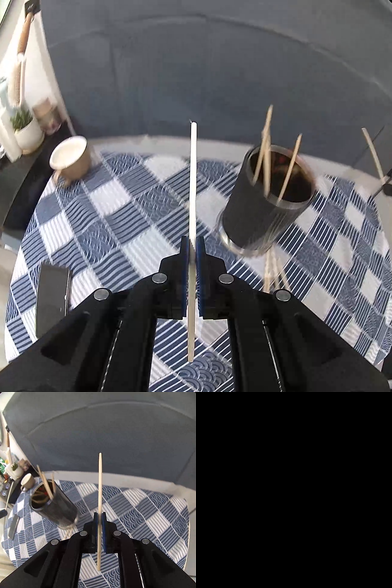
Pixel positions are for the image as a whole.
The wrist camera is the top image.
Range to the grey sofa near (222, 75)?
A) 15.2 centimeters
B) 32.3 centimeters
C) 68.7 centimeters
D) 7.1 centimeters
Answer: B) 32.3 centimeters
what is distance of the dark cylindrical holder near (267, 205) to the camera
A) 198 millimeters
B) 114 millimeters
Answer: A) 198 millimeters
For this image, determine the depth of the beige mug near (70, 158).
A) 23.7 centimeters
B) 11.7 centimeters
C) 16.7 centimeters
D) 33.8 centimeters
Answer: D) 33.8 centimeters
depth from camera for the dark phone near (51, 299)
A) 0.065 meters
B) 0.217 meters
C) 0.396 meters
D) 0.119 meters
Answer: B) 0.217 meters
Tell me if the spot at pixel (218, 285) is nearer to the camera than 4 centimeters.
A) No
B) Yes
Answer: A) No
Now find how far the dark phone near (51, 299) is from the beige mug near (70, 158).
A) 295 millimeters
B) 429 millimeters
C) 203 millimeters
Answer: A) 295 millimeters
